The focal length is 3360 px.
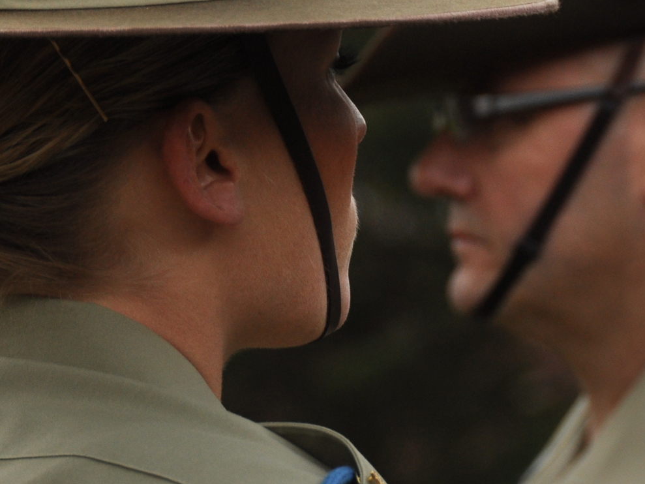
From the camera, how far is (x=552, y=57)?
581cm

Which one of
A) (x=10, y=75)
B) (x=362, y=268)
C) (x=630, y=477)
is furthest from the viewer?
(x=362, y=268)

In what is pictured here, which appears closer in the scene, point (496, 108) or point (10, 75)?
point (10, 75)

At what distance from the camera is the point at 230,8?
9.61 ft

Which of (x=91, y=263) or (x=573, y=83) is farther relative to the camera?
(x=573, y=83)

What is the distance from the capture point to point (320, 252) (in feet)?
10.7

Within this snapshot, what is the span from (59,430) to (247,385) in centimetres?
888

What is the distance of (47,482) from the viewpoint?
2713 millimetres

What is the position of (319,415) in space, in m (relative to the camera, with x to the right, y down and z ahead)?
(-0.01, 0.61, 11.71)

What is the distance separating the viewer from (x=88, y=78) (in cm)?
292

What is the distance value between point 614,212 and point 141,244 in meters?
2.71

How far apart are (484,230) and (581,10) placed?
439 millimetres

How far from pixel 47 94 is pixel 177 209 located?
0.65 ft

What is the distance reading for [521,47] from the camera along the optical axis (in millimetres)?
5786

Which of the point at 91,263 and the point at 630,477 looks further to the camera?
the point at 630,477

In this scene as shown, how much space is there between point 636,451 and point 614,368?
19.6 inches

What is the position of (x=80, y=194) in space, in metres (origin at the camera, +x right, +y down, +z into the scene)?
(-0.21, -0.04, 2.96)

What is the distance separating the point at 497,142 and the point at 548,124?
147 millimetres

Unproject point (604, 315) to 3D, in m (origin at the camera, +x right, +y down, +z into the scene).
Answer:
(0.48, 0.13, 5.78)

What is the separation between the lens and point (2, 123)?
2.94 m

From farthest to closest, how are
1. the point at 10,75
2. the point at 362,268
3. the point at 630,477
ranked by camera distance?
the point at 362,268, the point at 630,477, the point at 10,75

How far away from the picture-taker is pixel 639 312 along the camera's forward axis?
5.72 metres

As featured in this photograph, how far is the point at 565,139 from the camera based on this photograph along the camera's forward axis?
571 cm
